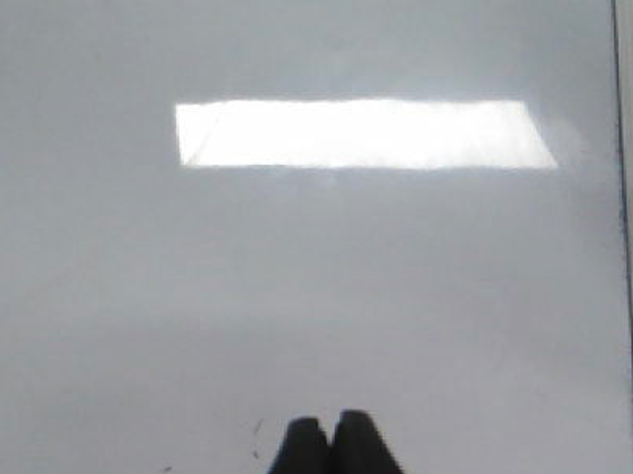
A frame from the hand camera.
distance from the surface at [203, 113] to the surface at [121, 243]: 0.047 m
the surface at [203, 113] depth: 0.236 m
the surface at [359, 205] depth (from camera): 0.226 m
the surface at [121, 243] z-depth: 0.222 m
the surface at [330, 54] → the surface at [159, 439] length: 0.124 m
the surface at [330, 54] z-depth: 0.241 m
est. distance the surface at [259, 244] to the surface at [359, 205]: 0.031 m
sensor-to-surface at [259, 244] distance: 0.222 m
